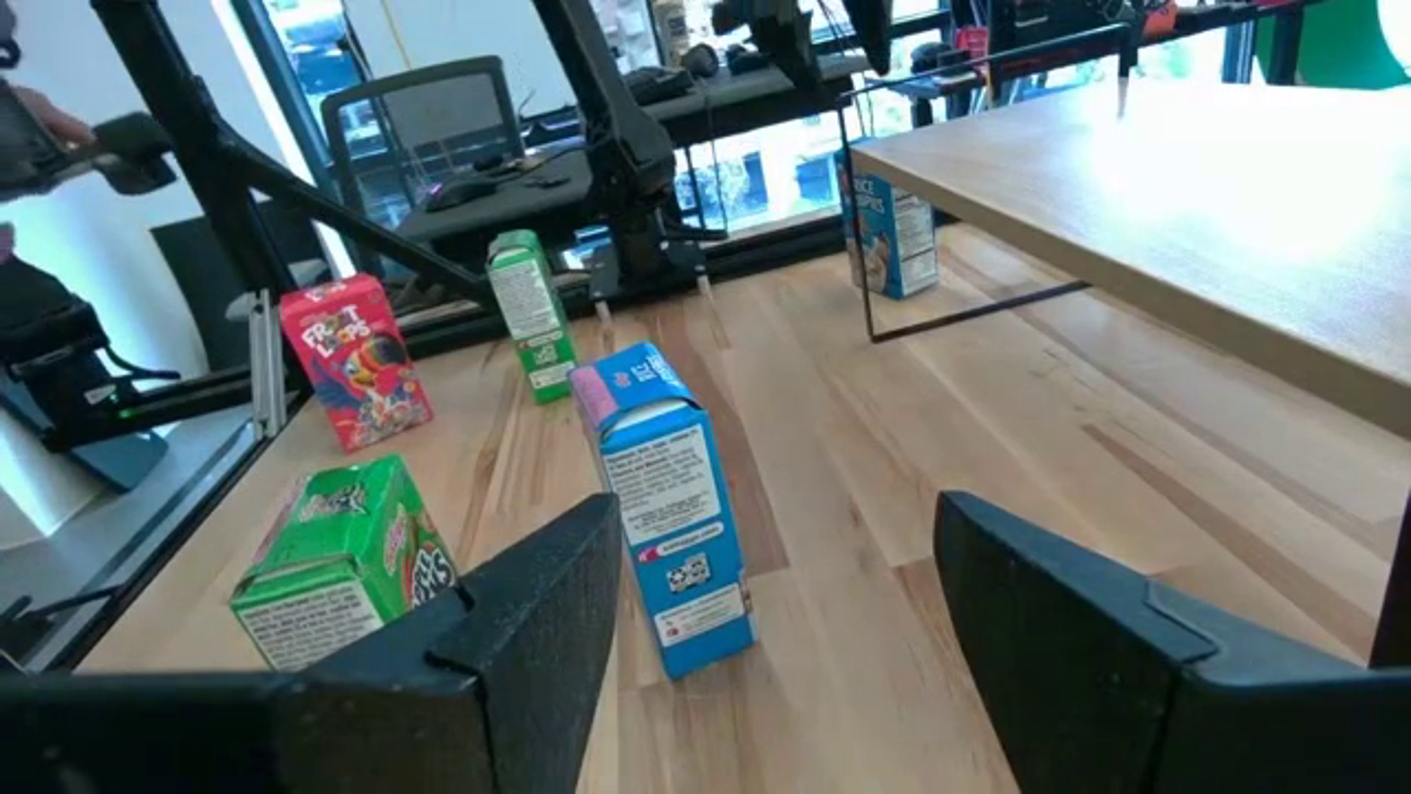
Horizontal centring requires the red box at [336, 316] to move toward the right.
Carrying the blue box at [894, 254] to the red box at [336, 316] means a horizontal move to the left in the frame.
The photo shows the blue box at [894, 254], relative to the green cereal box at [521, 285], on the right.
